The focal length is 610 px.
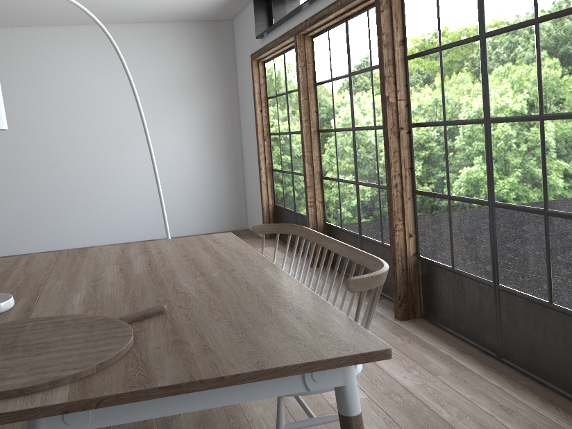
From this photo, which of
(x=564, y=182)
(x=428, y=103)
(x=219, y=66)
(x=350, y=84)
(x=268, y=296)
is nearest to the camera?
(x=268, y=296)

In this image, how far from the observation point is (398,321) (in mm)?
4144

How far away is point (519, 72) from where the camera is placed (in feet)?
9.57

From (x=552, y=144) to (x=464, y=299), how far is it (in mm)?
1189

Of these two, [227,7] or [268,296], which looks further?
[227,7]

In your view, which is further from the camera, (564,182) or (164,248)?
(164,248)

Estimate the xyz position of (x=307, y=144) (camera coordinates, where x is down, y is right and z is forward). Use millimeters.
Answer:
(-649, 201, 5690)

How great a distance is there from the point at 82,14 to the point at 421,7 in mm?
4675

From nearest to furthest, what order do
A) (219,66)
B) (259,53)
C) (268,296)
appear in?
(268,296), (259,53), (219,66)

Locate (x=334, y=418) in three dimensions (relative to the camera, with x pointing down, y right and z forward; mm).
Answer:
(687, 165, 2149)

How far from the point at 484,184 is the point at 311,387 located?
2.07 m

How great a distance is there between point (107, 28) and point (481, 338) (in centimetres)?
612

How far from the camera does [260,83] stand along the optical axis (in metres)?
7.27

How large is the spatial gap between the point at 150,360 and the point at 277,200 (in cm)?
584

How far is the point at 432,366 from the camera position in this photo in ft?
11.1

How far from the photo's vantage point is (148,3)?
21.9ft

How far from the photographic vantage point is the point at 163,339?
1.71 meters

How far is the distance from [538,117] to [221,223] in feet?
19.3

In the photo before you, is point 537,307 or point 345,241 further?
point 345,241

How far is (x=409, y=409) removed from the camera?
9.49ft

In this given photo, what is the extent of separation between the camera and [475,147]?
11.0 ft

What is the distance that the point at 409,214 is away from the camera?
407 centimetres

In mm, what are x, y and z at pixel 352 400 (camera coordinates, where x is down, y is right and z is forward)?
(466, 167, 1604)
